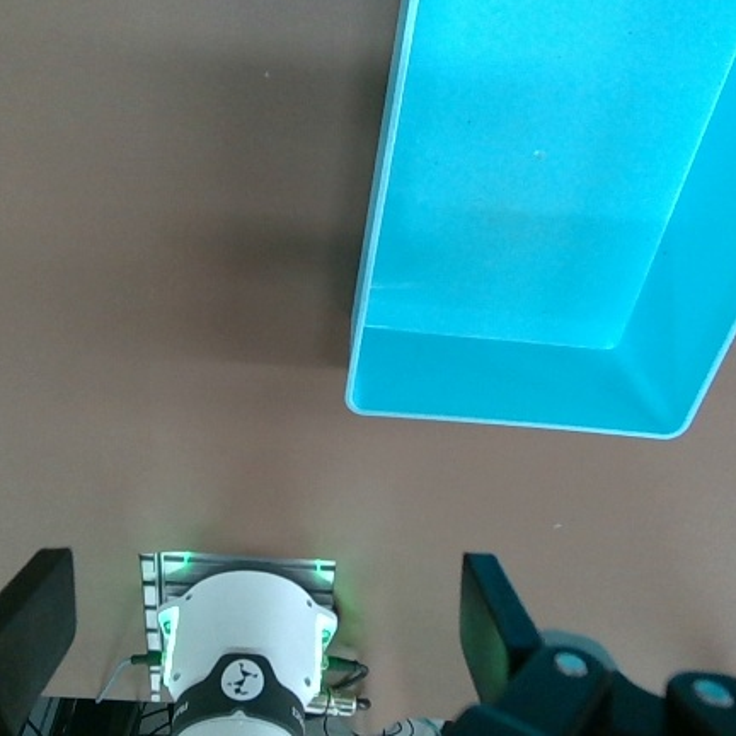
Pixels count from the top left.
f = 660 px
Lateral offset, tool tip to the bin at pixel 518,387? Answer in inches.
Around 6.3 inches to the right.
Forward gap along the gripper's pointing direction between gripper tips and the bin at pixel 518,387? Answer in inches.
Around 12.4 inches to go.
